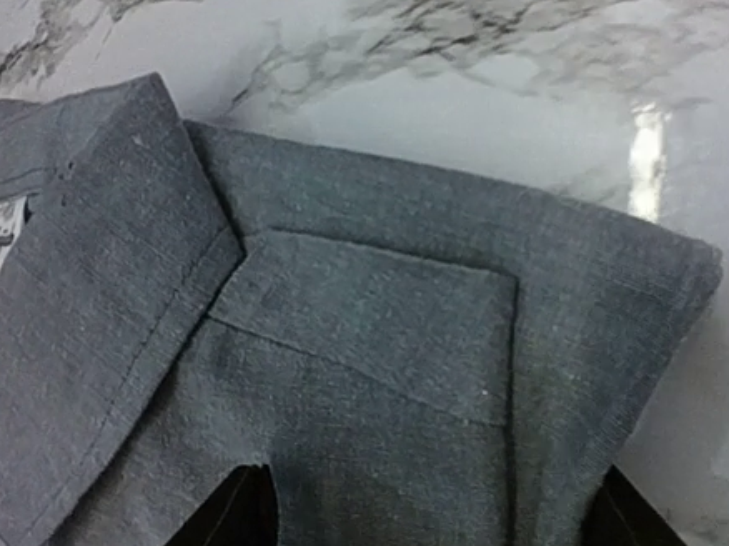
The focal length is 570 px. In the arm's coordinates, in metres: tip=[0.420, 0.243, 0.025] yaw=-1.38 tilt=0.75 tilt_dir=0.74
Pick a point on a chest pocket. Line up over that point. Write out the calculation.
Chest pocket: at (418, 325)
Where the gripper would land: (413, 494)
Error right in the picture ≈ -0.001 m
Error up in the picture ≈ 0.031 m
Picture right, in the arm's axes = (cos(yaw), sin(yaw)) = (cos(-1.38), sin(-1.38)) = (0.190, -0.982)
Picture up, in the arm's axes = (-sin(yaw), cos(yaw)) = (0.982, 0.190)
Move = error right × picture right + error up × picture up = -0.001 × (0.190, -0.982) + 0.031 × (0.982, 0.190) = (0.030, 0.007) m
Goal = tip + move = (0.420, 0.243) + (0.030, 0.007) = (0.450, 0.250) m
Distance to move = √(0.030² + 0.007²) = 0.031 m
Lined up to begin with (within 0.02 m)? 0.031 ≥ 0.02, so no
